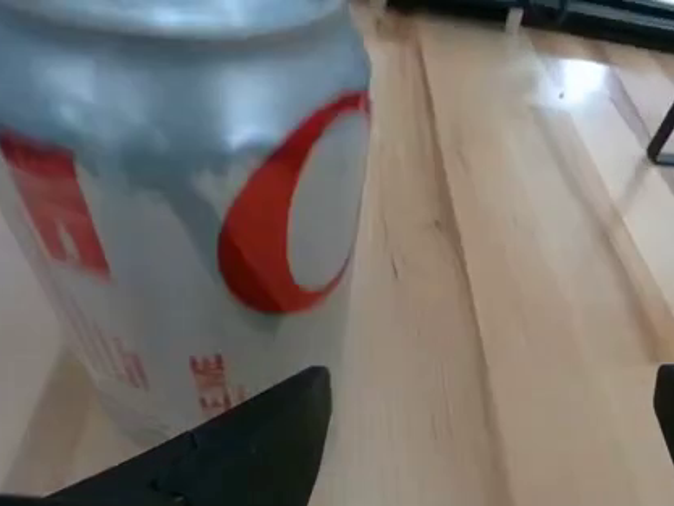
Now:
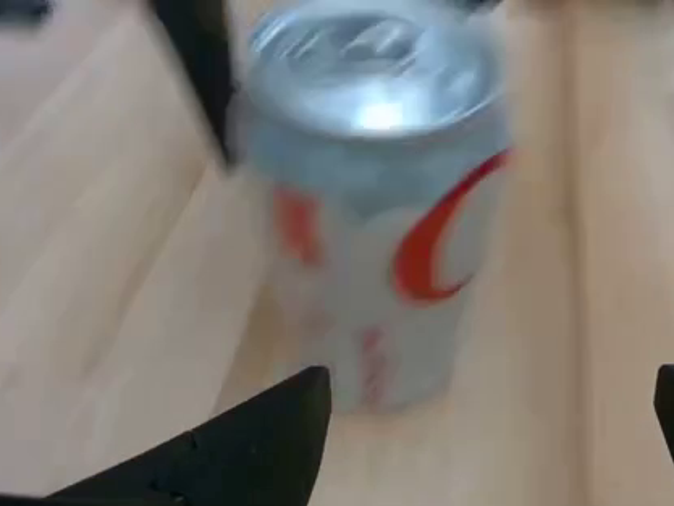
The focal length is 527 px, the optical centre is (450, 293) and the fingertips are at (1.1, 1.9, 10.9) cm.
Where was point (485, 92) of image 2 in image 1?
out of view
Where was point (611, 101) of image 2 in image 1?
[471, 118]
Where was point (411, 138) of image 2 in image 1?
[222, 36]
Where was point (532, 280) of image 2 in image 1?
[415, 295]
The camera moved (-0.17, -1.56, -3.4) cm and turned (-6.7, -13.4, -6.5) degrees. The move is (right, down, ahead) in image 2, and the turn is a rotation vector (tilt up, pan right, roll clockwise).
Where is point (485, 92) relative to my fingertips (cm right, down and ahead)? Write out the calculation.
Same point in image 1: out of view, so can't triangulate
Estimated depth: about 10.3 cm
Right of the camera = (x - centre x) * depth / focal length = (485 - 450) * 10.3 / 527 = 0.7 cm
Down from the camera = (y - centre y) * depth / focal length = (92 - 293) * 10.3 / 527 = -3.9 cm
From the fingertips = (right, down, depth) - fingertips = (0.7, -3.9, 10.3) - (1.1, 1.9, 10.9) = (-0.4, -5.8, -0.6) cm
Would closing now pinch that exact spot? no
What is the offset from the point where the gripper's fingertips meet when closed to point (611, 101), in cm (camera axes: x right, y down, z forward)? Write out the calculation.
Same point in image 1: (471, 118)
Lens distortion: small
With the camera's turn undone = (471, 118) rotated by (6.7, 13.4, 6.5) degrees = (628, 48)
Parallax in y = 48 - 101 = -53 px
Pixels from centre = 48 - 293 = -245 px
Depth = (focal length * move down - pixels from centre * move ahead) / parallax = (527 * (-1.56) - (-245) * (-3.4)) / (-53) = (-822.12 - 833) / (-53) = -1655.12 / (-53) = 31.2 cm
Right of the camera = (x - centre x) * depth / focal length = (611 - 450) * 31.2 / 527 = 9.5 cm
Down from the camera = (y - centre y) * depth / focal length = (101 - 293) * 31.2 / 527 = -11.4 cm
From the fingertips = (right, down, depth) - fingertips = (9.5, -11.4, 31.2) - (1.1, 1.9, 10.9) = (8.4, -13.3, 20.3) cm
Would closing now pinch that exact spot? no
